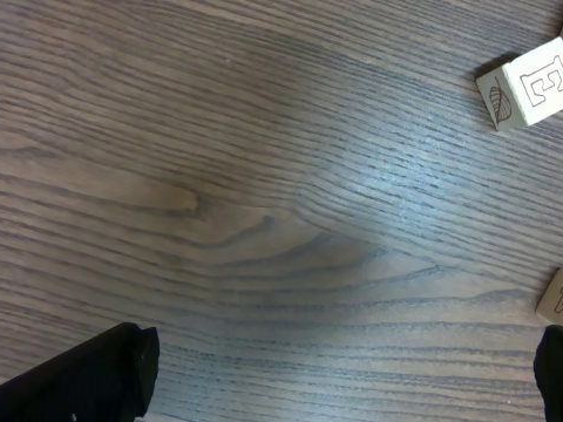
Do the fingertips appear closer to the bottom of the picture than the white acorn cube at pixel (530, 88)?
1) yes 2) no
1) yes
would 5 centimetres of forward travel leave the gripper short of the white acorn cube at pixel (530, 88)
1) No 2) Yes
2) Yes
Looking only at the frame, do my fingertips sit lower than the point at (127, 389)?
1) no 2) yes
1) no
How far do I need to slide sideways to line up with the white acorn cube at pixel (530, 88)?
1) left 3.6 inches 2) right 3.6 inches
2) right 3.6 inches
